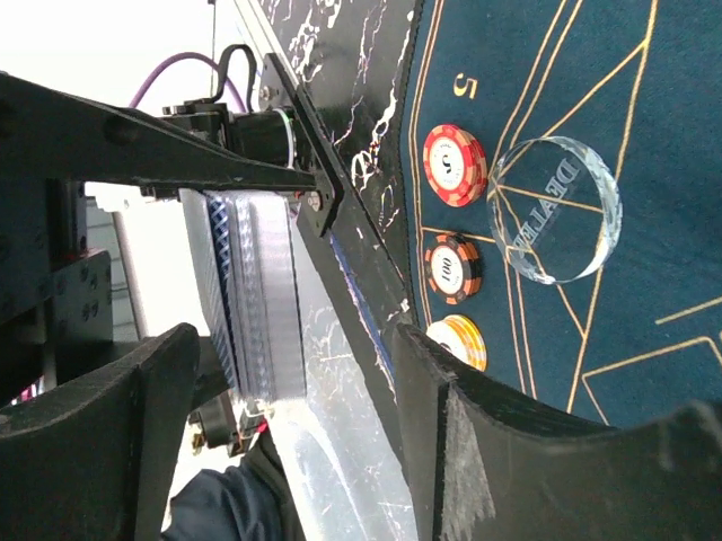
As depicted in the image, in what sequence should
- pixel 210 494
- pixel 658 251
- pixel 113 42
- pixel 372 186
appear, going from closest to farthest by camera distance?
1. pixel 658 251
2. pixel 372 186
3. pixel 113 42
4. pixel 210 494

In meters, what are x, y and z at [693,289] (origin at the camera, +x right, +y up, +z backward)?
(0.114, -0.007, -0.178)

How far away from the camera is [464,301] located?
29.2 centimetres

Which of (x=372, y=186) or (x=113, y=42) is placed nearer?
(x=372, y=186)

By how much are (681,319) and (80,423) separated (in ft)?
0.631

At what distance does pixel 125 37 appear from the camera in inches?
26.19

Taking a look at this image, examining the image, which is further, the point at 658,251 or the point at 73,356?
the point at 658,251

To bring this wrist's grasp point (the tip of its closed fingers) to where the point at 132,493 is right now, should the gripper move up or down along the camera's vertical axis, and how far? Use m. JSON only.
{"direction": "down", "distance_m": 0.024}

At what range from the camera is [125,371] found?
9.6cm

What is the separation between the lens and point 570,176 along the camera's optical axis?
204 mm

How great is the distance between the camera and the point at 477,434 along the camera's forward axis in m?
0.073

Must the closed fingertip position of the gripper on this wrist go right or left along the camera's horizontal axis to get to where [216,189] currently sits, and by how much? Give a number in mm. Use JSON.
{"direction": "left", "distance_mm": 25}

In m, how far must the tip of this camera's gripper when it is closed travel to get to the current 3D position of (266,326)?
0.010

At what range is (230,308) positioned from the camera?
0.142 m

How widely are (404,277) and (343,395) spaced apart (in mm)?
202

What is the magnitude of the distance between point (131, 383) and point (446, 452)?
6.1 cm

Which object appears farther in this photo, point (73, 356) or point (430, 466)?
point (73, 356)

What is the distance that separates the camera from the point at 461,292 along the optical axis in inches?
10.92

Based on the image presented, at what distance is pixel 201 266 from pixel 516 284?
0.519ft

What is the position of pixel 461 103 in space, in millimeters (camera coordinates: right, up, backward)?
(52, 87, -259)

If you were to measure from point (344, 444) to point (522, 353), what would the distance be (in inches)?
13.02

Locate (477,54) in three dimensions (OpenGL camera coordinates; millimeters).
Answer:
(56, 105, -244)

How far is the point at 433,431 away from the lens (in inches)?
3.82

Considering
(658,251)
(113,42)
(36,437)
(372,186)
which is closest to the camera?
(36,437)

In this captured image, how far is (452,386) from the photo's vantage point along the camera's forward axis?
3.70 inches

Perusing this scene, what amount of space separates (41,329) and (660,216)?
0.213 m

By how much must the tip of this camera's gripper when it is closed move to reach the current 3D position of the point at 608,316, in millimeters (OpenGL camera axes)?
(122, 0, -61)
